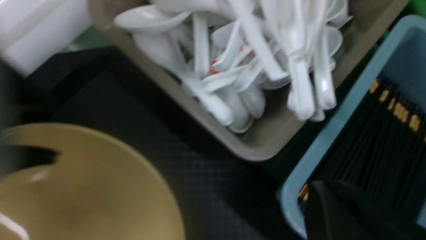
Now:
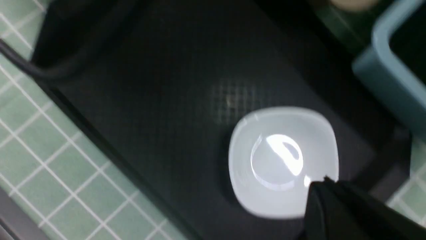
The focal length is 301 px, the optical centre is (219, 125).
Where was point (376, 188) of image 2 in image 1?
out of view
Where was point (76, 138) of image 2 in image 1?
out of view
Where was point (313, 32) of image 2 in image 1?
[233, 166]
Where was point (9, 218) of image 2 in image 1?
out of view
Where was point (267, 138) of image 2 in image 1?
out of view
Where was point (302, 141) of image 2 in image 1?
out of view
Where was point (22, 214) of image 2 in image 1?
out of view
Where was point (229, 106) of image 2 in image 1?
out of view
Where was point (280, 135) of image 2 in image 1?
out of view
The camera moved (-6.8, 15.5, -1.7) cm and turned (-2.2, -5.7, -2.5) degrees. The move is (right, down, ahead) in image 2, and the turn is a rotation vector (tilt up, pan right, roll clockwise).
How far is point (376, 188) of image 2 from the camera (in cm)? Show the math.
Match in image 1: out of view, so can't triangulate
Depth ~ 35.7 cm
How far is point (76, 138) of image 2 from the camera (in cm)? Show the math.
Match in image 1: out of view, so can't triangulate
Depth ~ 34.8 cm
